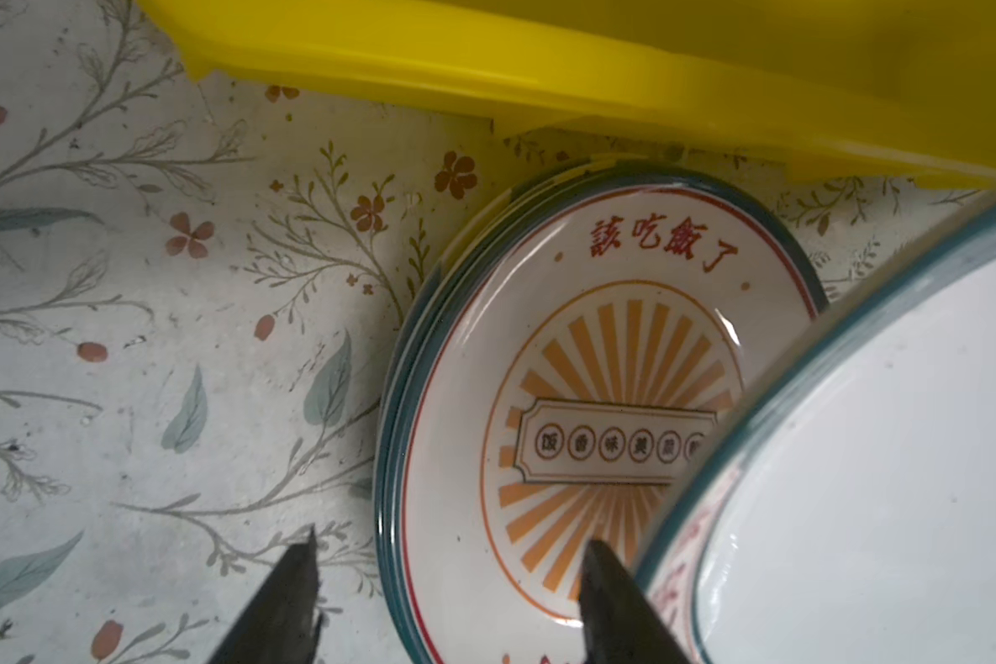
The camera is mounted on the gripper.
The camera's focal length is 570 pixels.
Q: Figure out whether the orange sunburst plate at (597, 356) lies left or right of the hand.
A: Right, that's it.
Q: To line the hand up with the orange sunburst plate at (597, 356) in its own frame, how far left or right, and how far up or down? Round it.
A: It's 6cm right and 4cm down.
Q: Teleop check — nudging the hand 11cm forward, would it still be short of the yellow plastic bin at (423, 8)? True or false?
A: false
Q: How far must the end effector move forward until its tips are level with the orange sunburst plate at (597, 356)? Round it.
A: 11cm from the fingertips.
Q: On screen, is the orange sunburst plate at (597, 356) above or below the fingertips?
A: In the image, the orange sunburst plate at (597, 356) is above the fingertips.
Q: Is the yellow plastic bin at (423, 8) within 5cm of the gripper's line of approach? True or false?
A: false
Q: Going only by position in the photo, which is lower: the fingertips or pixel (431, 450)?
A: In the photo, the fingertips appear lower than pixel (431, 450).
